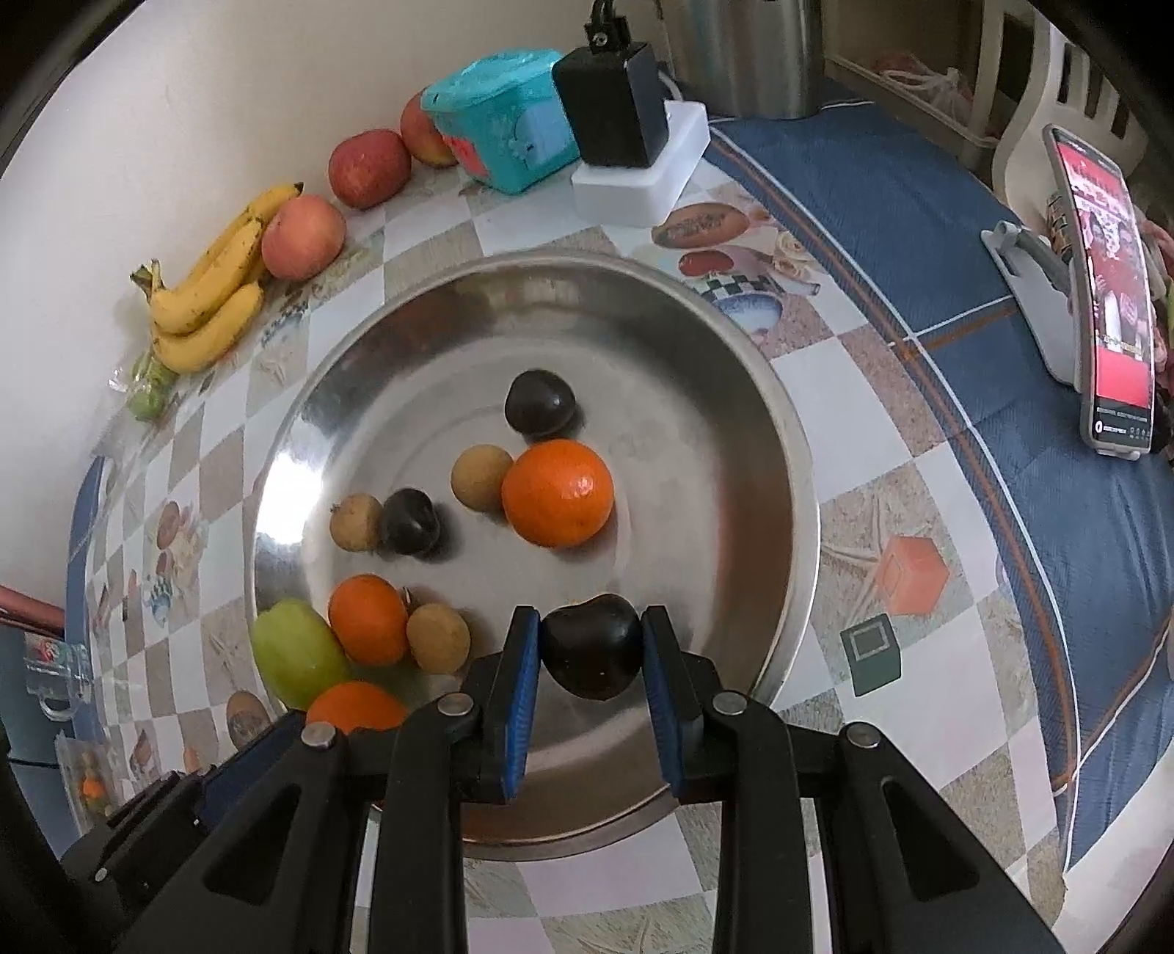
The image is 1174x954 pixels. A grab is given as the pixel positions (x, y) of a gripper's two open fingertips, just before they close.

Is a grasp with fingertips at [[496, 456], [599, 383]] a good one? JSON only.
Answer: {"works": true}

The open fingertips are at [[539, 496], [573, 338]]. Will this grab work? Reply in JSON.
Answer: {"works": false, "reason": "blocked"}

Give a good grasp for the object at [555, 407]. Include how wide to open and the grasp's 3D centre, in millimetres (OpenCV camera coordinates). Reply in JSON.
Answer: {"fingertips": [[492, 448], [594, 378]], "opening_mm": 50, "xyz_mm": [-17, -37, 178]}

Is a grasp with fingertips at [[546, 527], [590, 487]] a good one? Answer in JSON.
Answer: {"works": false, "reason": "too_narrow"}

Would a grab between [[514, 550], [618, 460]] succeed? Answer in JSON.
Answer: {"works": true}

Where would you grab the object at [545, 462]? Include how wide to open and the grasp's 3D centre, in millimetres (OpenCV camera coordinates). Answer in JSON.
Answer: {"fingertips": [[510, 565], [625, 449]], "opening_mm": 58, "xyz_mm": [-6, 1, 159]}

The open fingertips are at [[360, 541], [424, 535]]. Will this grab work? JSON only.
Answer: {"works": false, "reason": "too_narrow"}

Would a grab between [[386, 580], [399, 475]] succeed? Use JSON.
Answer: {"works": false, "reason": "blocked"}

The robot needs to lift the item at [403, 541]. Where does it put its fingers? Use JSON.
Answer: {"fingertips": [[323, 547], [478, 502]]}

